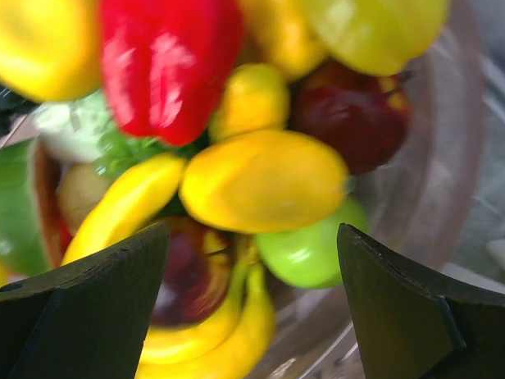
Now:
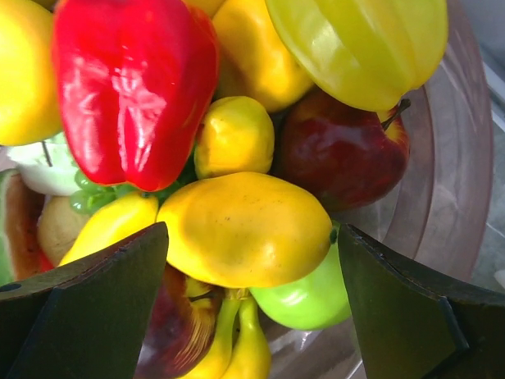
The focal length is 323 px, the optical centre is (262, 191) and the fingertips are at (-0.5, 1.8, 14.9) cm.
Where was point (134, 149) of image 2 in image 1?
[165, 104]
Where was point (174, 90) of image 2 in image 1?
[204, 49]
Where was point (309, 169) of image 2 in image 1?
[321, 130]
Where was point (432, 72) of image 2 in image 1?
[433, 40]
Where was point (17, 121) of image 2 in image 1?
[58, 75]
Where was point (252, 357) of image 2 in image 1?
[259, 318]
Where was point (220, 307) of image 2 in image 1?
[234, 264]
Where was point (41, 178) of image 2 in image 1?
[63, 146]
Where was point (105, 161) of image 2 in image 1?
[138, 114]
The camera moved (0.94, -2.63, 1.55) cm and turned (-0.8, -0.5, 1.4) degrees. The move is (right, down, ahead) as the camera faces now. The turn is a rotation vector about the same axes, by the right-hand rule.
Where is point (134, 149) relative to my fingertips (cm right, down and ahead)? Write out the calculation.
Same point in image 1: (165, 104)
Lens distortion: small
Corrected for the turn = (165, 104) rotated by (0.8, 0.5, -1.4) degrees = (166, 102)
Shift in y = 102 - 149 = -47 px
Pixels from centre = 102 - 191 = -89 px
Depth = (focal length × move down - pixels from centre × move ahead) / shift = (323 × (-2.63) - (-89) × 1.55) / (-47) = (-849.49 - (-137.95)) / (-47) = -711.54 / (-47) = 15.1 cm
Right of the camera = (x - centre x) × depth / focal length = (134 - 262) × 15.1 / 323 = -6.0 cm
Down from the camera = (y - centre y) × depth / focal length = (149 - 191) × 15.1 / 323 = -2.0 cm
Offset = (right, down, depth) - fingertips = (-6.0, -2.0, 15.1) - (-0.5, 1.8, 14.9) = (-5.5, -3.8, 0.2) cm
Between the fingers? no
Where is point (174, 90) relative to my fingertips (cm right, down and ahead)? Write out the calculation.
Same point in image 1: (204, 49)
Lens distortion: small
Corrected for the turn = (204, 49) rotated by (0.8, 0.5, -1.4) degrees = (203, 45)
Shift in y = 45 - 90 = -45 px
Pixels from centre = 45 - 191 = -146 px
Depth = (focal length × move down - pixels from centre × move ahead) / shift = (323 × (-2.63) - (-146) × 1.55) / (-45) = (-849.49 - (-226.3)) / (-45) = -623.19 / (-45) = 13.8 cm
Right of the camera = (x - centre x) × depth / focal length = (174 - 262) × 13.8 / 323 = -3.8 cm
Down from the camera = (y - centre y) × depth / focal length = (90 - 191) × 13.8 / 323 = -4.3 cm
Offset = (right, down, depth) - fingertips = (-3.8, -4.3, 13.8) - (-0.5, 1.8, 14.9) = (-3.3, -6.1, -1.1) cm
Between the fingers? no
